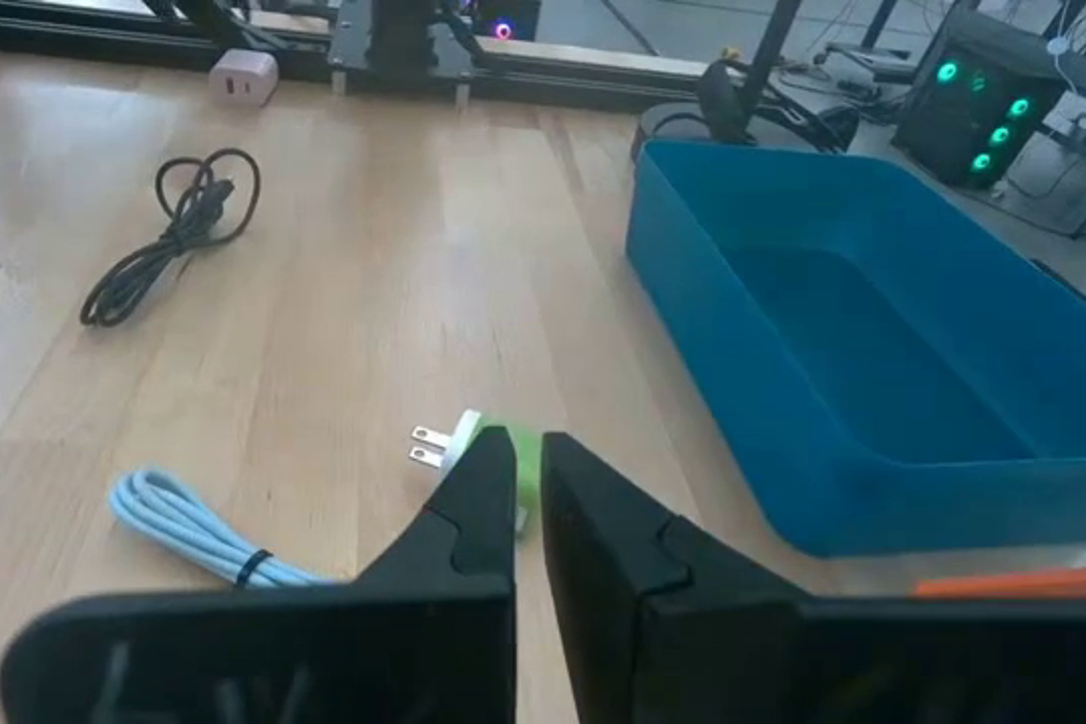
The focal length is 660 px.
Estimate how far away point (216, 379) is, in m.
0.294
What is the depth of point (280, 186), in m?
0.429
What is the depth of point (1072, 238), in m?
2.706
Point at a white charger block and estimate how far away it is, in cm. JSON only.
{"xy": [242, 77], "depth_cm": 50.9}
